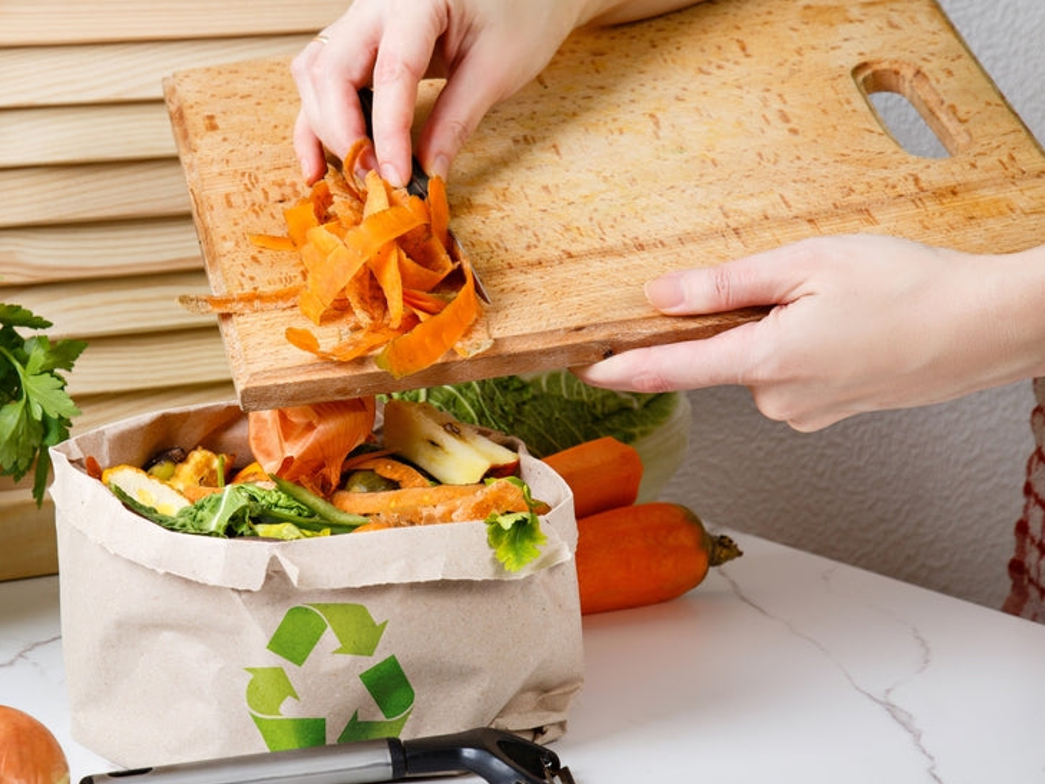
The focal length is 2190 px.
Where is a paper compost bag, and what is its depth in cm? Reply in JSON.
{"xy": [300, 619], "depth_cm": 82.2}
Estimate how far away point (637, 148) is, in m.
0.958
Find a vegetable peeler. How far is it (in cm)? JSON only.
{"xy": [341, 767], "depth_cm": 82.4}
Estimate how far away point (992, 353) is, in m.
0.870
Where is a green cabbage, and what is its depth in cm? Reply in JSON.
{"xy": [549, 409], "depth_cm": 115.7}
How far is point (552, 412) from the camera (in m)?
1.156
